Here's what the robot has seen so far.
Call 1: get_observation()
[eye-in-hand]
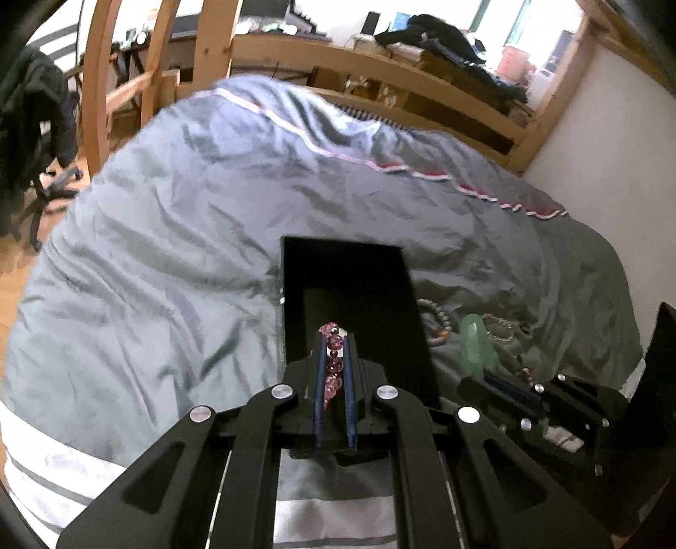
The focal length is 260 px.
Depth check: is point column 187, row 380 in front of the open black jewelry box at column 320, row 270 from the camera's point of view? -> Yes.
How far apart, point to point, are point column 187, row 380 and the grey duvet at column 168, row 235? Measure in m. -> Around 0.139 metres.
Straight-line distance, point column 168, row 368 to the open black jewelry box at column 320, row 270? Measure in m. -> My estimate is 0.169 metres.
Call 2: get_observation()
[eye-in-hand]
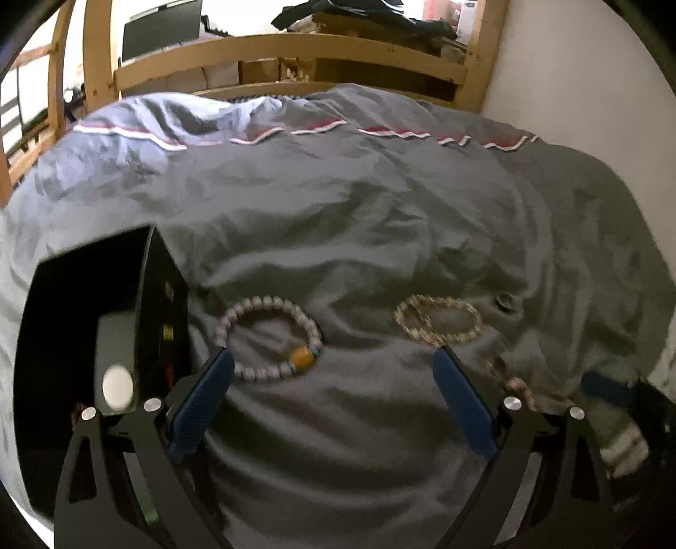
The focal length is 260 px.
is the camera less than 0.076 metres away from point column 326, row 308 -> No.
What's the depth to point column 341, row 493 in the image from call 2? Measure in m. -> 0.105 metres or so.
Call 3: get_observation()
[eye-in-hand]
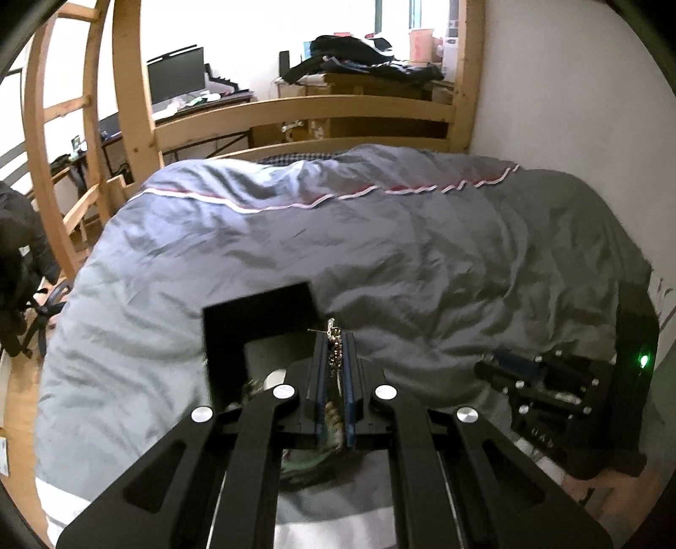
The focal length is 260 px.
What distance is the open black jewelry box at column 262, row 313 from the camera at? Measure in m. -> Close to 0.267 metres.
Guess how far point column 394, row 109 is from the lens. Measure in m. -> About 0.685 metres.
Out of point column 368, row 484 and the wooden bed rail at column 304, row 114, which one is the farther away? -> The wooden bed rail at column 304, row 114 lies farther out.
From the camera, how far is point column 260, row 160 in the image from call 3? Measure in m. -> I'd say 0.663 metres.
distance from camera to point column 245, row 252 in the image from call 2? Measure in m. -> 0.188 metres.
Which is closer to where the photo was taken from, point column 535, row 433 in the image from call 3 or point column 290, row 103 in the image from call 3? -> Point column 535, row 433 in the image from call 3 is the nearer one.
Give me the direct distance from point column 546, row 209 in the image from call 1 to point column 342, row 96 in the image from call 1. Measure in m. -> Estimated: 0.646 metres.
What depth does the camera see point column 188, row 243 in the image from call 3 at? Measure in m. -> Depth: 0.364 metres.
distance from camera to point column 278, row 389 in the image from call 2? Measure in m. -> I'd estimate 0.133 metres.
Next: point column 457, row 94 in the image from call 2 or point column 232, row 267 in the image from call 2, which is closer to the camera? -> I'd say point column 232, row 267 in the image from call 2.
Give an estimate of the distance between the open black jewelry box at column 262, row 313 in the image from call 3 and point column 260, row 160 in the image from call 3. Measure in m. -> I'd say 0.562 metres.
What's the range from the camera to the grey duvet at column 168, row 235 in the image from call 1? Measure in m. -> I'd estimate 0.219 metres.
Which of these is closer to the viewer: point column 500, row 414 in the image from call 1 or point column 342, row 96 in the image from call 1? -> Looks like point column 500, row 414 in the image from call 1.
